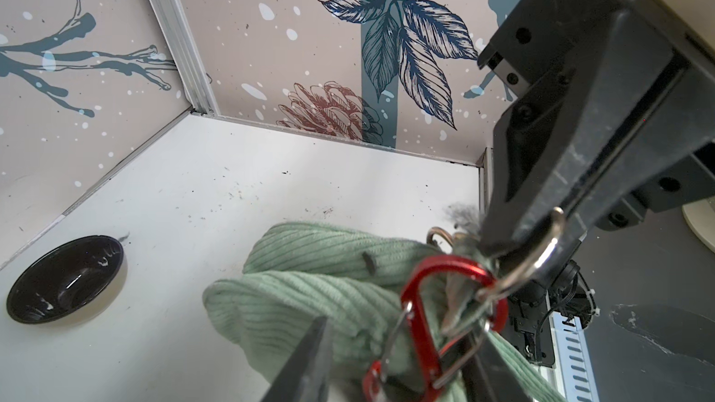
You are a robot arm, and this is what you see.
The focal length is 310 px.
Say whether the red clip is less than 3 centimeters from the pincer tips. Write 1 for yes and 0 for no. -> 1
